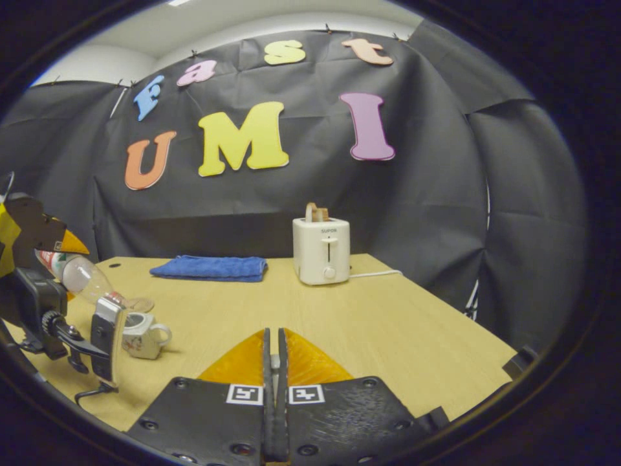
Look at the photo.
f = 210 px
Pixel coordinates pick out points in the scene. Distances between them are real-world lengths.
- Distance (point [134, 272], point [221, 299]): 42.6 cm
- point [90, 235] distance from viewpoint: 67.9 cm
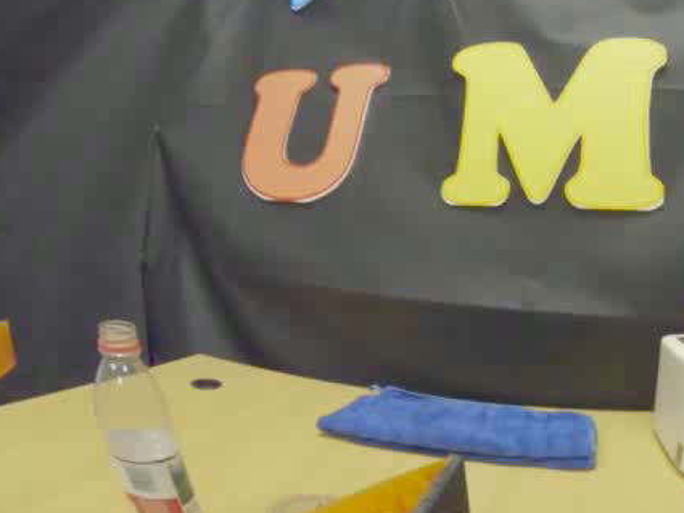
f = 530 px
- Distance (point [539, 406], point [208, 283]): 75.5 cm
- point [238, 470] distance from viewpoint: 57.1 cm
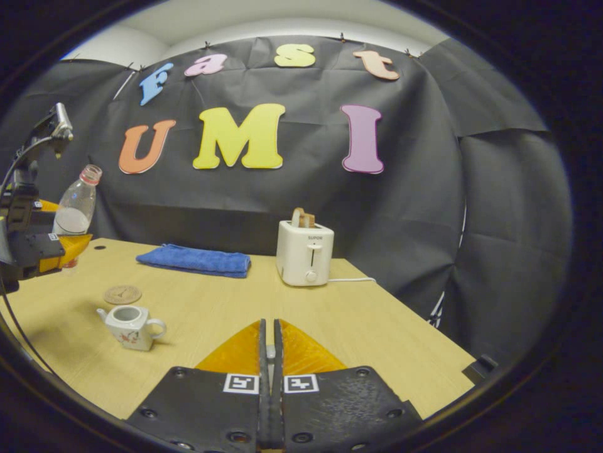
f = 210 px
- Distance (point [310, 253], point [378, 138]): 57.5 cm
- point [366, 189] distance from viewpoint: 73.9 cm
